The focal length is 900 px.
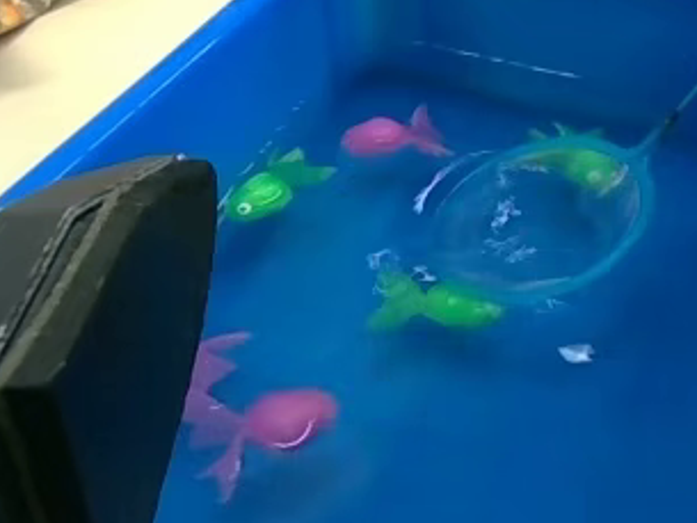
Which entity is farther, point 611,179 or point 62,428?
point 611,179

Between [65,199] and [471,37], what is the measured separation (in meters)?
0.286

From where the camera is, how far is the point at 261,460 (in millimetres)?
232

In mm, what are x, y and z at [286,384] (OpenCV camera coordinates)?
(-16, 34, 250)

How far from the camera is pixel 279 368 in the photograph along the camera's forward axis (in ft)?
0.834

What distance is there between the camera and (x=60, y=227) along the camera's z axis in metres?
0.072

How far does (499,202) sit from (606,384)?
0.280ft

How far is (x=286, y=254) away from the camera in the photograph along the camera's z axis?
29.2 centimetres

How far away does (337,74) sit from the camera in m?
0.355

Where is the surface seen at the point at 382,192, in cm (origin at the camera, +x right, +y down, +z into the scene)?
(1.2, -2.4, 31.4)

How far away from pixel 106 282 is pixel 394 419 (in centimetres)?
17.6

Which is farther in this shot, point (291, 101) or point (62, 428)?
point (291, 101)

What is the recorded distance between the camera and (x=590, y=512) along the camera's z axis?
21.1cm

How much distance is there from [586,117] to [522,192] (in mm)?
50

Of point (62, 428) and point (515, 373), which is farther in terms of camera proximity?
point (515, 373)

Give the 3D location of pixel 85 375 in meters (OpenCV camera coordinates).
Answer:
(-0.018, 0.008, 0.064)

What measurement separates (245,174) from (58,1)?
8.96 inches

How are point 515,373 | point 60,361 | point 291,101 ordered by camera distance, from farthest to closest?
point 291,101 → point 515,373 → point 60,361

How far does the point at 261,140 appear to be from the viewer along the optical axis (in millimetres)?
322

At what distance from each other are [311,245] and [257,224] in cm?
2.3

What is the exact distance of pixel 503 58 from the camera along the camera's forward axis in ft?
1.109

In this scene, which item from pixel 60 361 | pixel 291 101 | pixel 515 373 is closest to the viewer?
pixel 60 361

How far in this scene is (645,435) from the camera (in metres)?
0.225
